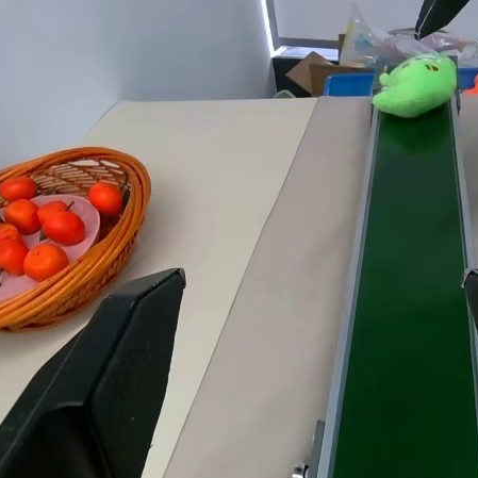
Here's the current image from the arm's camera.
longest dimension the toy at (421, 84) 10.0 centimeters.
